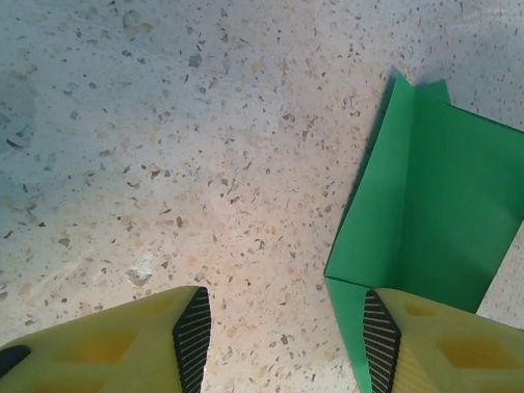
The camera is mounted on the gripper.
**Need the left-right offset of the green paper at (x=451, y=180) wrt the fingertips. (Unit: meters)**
right 0.081 m

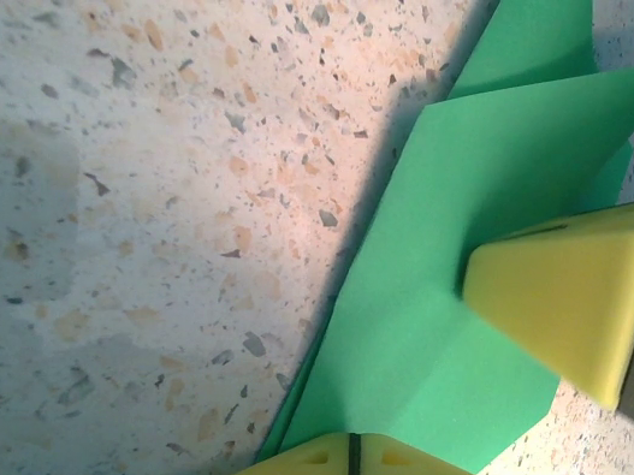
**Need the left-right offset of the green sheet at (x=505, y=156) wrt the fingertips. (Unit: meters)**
right 0.035 m

